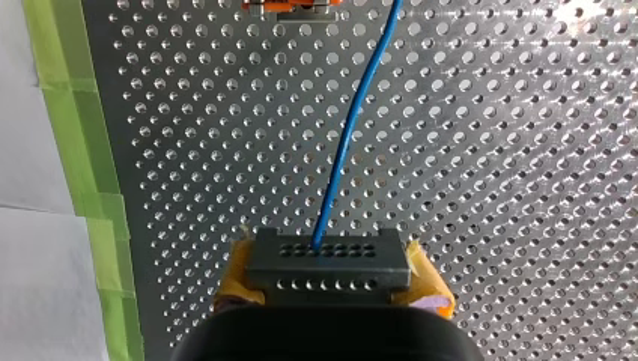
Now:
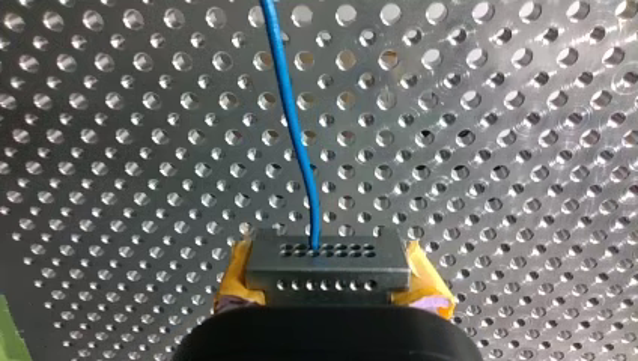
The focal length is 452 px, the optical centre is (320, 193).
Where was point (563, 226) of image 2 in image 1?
[510, 303]
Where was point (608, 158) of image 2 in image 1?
[532, 263]
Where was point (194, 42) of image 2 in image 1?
[296, 192]
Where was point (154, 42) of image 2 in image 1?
[273, 191]
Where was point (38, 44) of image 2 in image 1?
[207, 188]
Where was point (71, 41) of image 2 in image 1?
[227, 188]
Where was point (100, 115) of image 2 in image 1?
[234, 226]
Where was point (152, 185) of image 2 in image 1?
hidden
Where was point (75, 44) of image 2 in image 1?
[229, 190]
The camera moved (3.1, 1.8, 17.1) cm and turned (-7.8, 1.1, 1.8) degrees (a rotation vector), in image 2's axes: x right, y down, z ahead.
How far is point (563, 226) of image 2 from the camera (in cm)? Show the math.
Match in image 1: (510, 303)
Lens distortion: small
Without the rotation = (510, 303) rotated by (7.8, -1.1, -1.8) degrees = (498, 233)
Shift in x = 498 - 563 = -65 px
Pixels from centre = 498 - 320 = 178 px
Depth = (focal length · move right - pixels from centre · move ahead) / shift = (452 · 3.1 - 178 · 17.1) / (-65) = (1401.2 - 3043.8) / (-65) = -1642.6 / (-65) = 25.3 cm
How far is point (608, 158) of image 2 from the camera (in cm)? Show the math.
Match in image 1: (532, 263)
Lens distortion: small
Without the rotation = (532, 263) rotated by (7.8, -1.1, -1.8) degrees = (520, 194)
Shift in x = 520 - 608 = -88 px
Pixels from centre = 520 - 320 = 200 px
Depth = (focal length · move right - pixels from centre · move ahead) / shift = (452 · 3.1 - 200 · 17.1) / (-88) = (1401.2 - 3420) / (-88) = -2018.8 / (-88) = 22.9 cm
